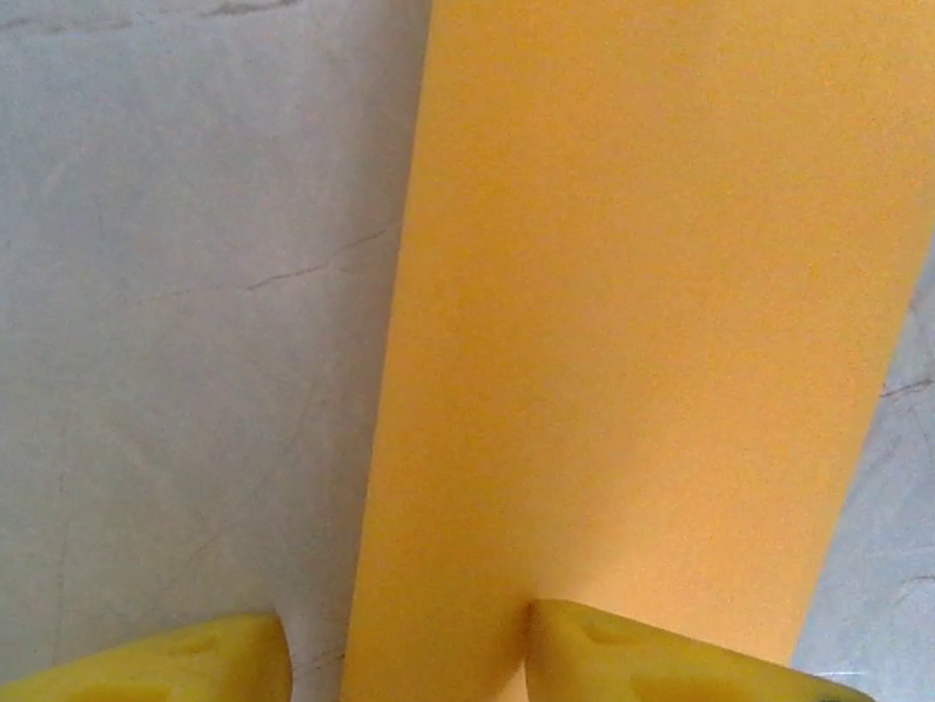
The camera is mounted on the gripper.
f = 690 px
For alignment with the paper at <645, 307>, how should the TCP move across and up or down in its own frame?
right 3.3 cm, up 4.1 cm
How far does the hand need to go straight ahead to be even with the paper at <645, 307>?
~1.8 cm
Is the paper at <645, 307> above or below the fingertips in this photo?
above
